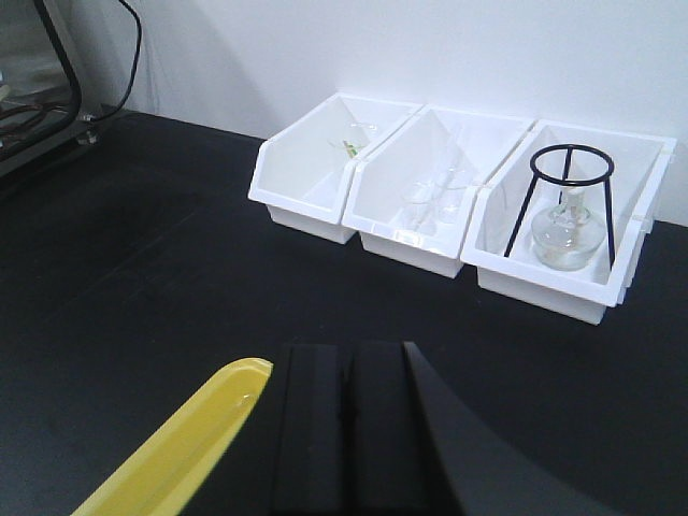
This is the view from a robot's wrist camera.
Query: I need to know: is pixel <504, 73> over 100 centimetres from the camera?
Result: no
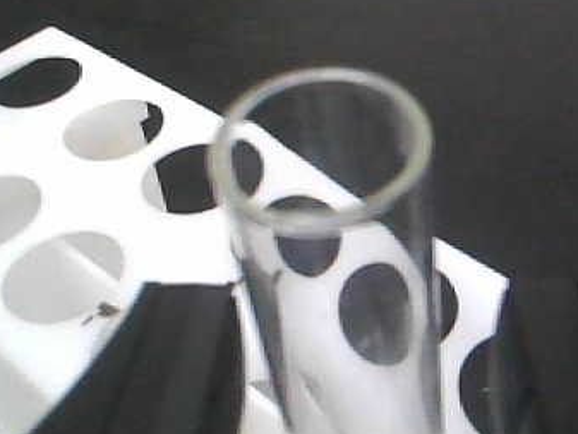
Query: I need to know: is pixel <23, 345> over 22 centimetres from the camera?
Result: no
